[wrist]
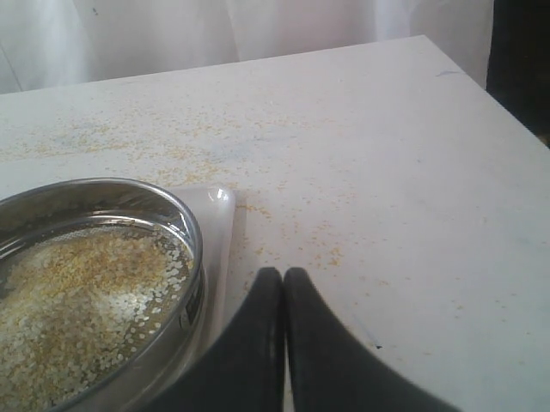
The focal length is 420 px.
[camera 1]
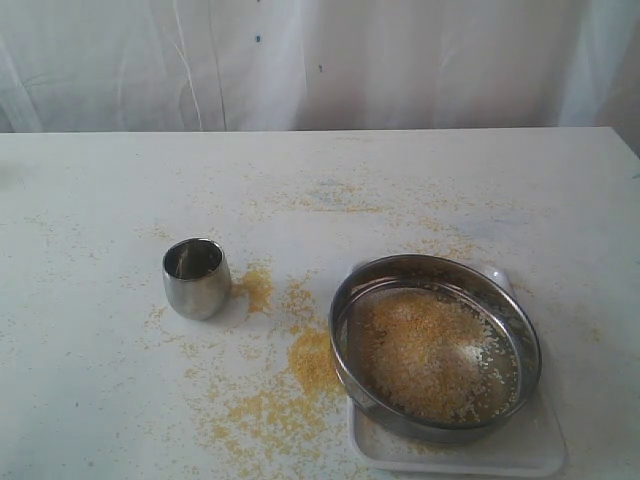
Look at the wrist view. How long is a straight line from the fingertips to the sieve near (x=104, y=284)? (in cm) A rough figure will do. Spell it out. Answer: Twenty-four centimetres.
